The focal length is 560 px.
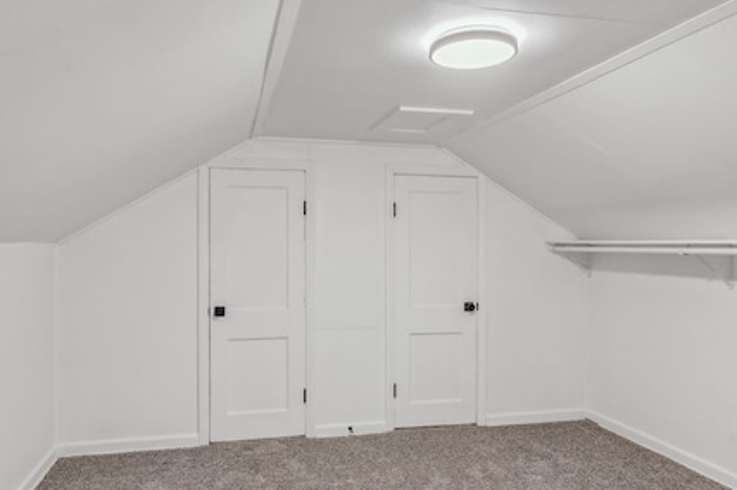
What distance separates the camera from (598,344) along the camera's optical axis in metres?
4.25

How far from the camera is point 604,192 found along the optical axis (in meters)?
3.34

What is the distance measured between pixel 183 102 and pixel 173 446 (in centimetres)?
245

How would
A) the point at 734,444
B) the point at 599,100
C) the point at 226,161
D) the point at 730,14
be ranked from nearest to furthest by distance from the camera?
the point at 730,14 → the point at 599,100 → the point at 734,444 → the point at 226,161

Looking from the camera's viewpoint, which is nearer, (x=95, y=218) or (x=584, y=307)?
(x=95, y=218)

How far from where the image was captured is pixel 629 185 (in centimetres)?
309

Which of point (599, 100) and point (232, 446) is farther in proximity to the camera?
point (232, 446)

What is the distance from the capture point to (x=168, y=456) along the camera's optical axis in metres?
3.47

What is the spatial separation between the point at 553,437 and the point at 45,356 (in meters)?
3.33

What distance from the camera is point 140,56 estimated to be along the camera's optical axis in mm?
1489

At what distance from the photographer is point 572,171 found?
10.9ft

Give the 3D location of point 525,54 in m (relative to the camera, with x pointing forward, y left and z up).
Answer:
(2.20, -0.60, 0.74)

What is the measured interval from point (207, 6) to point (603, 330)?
3713 mm

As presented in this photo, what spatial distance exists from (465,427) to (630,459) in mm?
1090

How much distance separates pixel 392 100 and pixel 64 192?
63.7 inches

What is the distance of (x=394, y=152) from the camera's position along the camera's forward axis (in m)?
4.05

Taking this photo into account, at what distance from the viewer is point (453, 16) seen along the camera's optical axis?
6.07 ft

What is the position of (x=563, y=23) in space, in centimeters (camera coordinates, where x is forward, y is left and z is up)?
(191, -65, 74)

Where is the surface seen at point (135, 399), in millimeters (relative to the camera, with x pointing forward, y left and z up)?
(3583, 1521, -1007)

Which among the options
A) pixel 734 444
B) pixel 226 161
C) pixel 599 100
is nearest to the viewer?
pixel 599 100

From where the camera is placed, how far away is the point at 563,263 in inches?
171

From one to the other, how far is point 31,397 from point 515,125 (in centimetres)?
308
